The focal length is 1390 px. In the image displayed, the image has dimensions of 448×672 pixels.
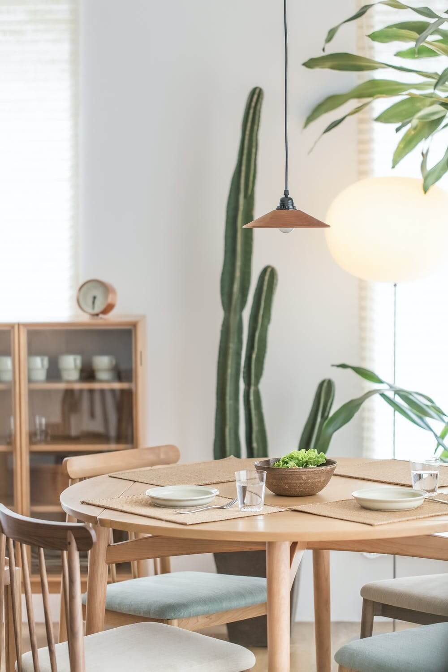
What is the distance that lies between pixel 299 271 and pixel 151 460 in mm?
1947

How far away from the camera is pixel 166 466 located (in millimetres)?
4349

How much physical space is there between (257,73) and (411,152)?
81cm

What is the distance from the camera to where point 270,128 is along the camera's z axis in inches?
255

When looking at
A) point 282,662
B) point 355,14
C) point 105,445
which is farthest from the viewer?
point 105,445

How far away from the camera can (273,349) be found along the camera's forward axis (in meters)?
6.53

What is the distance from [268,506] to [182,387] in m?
3.30

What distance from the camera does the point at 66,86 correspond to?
22.0ft

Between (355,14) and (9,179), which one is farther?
(9,179)

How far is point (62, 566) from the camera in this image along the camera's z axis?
2.79 metres

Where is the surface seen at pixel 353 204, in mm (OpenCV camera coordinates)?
(509, -515, 5451)

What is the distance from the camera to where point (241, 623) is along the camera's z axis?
5699 mm

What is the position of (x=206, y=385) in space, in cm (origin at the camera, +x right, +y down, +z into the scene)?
(-8, 23, 657)

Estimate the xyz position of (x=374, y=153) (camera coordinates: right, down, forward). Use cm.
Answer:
(70, -85, 647)

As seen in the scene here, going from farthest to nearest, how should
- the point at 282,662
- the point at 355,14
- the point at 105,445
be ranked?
the point at 105,445 → the point at 355,14 → the point at 282,662

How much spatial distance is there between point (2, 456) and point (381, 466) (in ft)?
7.88

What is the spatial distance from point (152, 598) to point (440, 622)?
82cm

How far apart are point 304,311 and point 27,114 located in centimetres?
166

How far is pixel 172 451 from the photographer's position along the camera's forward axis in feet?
16.0

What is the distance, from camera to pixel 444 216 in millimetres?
5345

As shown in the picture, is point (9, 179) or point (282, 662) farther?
point (9, 179)

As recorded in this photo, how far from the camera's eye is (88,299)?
617cm

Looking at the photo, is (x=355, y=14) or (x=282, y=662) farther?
(x=355, y=14)
